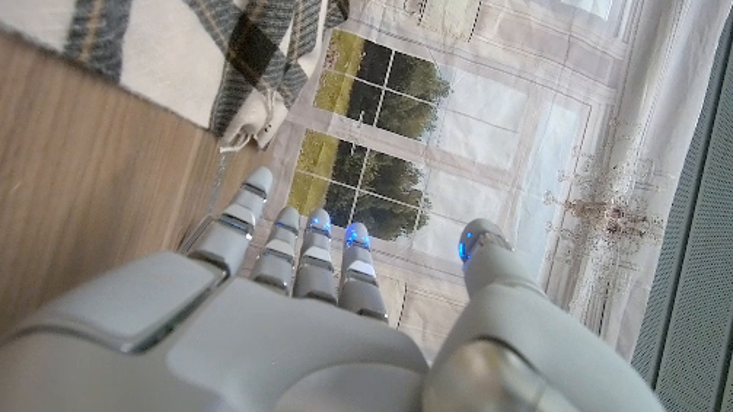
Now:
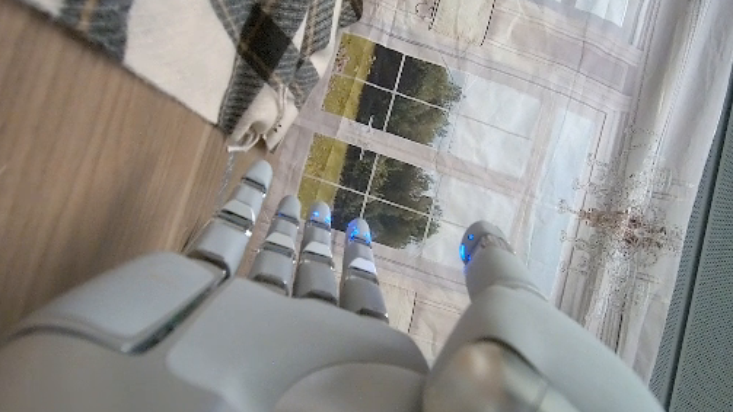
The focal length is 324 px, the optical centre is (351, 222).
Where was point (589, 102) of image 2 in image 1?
[574, 95]
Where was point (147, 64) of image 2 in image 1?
[142, 81]
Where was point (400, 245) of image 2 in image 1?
[390, 237]
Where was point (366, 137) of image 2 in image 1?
[357, 133]
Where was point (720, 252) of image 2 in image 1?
[706, 241]
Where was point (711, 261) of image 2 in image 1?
[697, 249]
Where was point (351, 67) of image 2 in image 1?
[342, 63]
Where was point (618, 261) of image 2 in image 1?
[602, 249]
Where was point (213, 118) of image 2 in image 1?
[204, 123]
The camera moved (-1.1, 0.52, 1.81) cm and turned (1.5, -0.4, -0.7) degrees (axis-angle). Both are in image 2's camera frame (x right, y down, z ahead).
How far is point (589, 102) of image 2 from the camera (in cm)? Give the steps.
Same point in image 1: (574, 95)
Lens distortion: small, but non-square pixels can throw off triangulation
Depth ≈ 66.0 cm
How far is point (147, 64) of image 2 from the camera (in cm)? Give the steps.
Same point in image 1: (142, 81)
Lens distortion: small, but non-square pixels can throw off triangulation
Depth ≈ 16.2 cm
